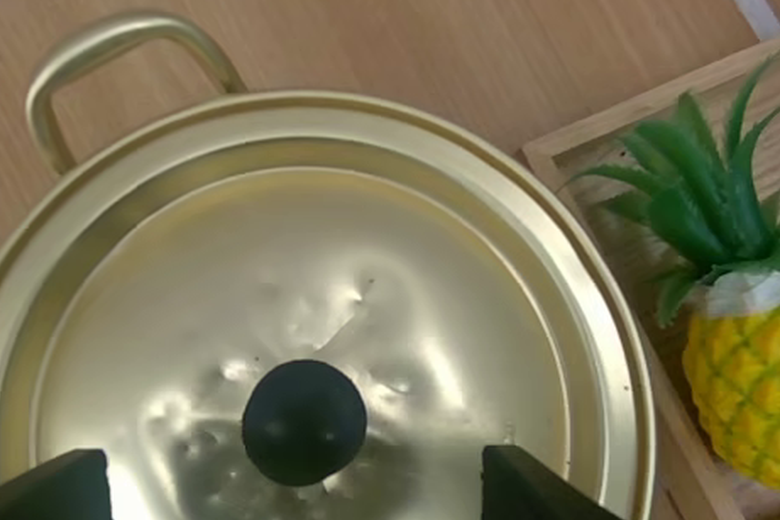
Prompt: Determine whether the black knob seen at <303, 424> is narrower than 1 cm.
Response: nope

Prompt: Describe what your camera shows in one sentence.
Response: A gold-coloured metal pot with a dented lid and a black knob sits on a wooden surface, beside a wooden tray holding a yellow pineapple with green leaves.

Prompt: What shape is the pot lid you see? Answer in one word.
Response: Round

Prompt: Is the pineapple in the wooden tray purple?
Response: No, the pineapple is yellow with green leaves.

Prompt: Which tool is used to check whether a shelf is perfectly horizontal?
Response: A spirit level

